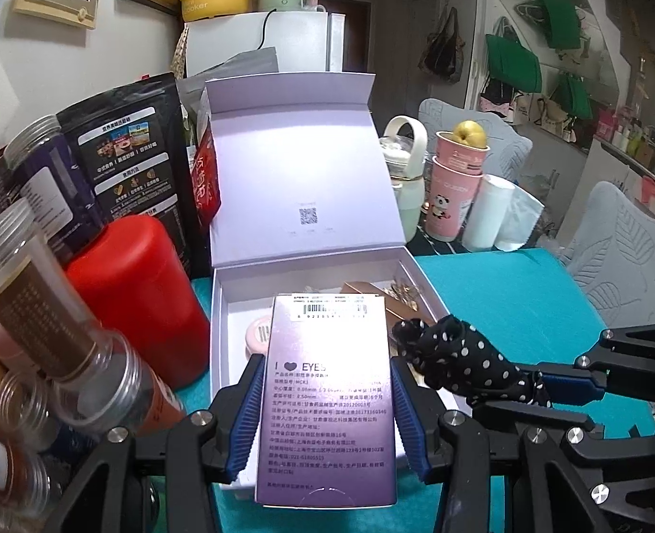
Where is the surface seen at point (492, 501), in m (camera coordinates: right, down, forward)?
(0.151, 0.206, 0.167)

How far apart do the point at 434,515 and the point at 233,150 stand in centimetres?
43.8

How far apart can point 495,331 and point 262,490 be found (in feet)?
1.103

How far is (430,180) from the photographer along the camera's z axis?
1.475 feet

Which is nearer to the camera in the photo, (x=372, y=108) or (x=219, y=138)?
(x=219, y=138)

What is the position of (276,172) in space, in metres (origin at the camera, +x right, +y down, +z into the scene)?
(-0.060, -0.112, 0.334)

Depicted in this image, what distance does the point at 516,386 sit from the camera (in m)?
0.096

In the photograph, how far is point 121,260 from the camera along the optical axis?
6.76 inches

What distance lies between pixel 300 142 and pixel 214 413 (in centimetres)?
34.0

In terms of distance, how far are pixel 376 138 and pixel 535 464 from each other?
0.393 meters

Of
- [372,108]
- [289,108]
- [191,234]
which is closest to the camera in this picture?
[191,234]

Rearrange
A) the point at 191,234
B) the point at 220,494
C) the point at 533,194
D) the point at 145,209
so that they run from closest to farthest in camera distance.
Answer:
1. the point at 220,494
2. the point at 145,209
3. the point at 191,234
4. the point at 533,194

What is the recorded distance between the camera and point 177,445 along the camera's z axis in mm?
59

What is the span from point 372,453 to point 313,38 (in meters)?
1.026

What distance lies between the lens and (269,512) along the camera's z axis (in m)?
0.169

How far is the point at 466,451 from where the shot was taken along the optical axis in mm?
59

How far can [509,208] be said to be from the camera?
1.406 ft

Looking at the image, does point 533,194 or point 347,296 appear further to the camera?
point 533,194

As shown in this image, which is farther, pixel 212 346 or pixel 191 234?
pixel 191 234

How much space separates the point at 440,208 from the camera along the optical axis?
0.446 metres

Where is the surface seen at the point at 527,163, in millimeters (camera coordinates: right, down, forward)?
(1544, -820, 1786)

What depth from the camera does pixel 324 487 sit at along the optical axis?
79 millimetres

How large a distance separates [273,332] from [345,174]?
0.275 meters
